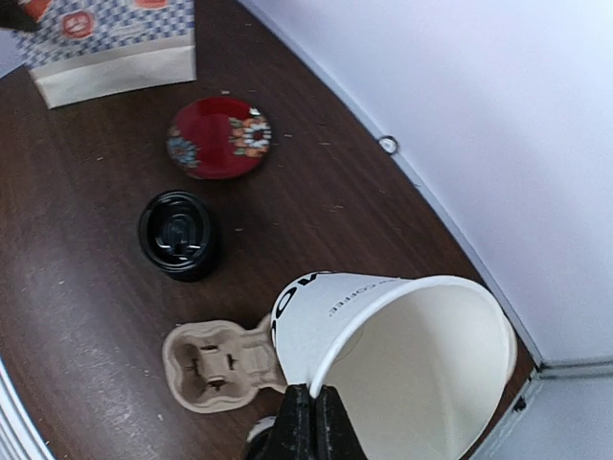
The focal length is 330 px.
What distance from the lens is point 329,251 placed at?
1.506 feet

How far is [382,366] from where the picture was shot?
0.540 ft

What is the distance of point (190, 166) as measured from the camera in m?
0.439

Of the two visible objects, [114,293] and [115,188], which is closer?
[114,293]

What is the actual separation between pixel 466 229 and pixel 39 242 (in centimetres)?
69.2

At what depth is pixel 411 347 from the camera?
151 millimetres

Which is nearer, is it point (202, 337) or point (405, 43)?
point (202, 337)

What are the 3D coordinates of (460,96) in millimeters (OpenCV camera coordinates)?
(215, -189, 409)

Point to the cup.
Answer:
(330, 311)

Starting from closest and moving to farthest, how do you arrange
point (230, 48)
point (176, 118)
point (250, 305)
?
point (250, 305) → point (176, 118) → point (230, 48)

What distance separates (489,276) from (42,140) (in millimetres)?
822

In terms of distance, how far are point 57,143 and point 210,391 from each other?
1.484 feet

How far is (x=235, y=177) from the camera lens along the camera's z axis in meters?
0.463

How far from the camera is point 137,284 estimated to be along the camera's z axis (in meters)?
0.379

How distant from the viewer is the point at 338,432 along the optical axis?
6.6cm

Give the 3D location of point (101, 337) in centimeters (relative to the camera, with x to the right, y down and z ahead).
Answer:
(-27.1, 14.2, 34.2)

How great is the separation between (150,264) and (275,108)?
1.053 feet

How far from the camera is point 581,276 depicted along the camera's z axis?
370 mm
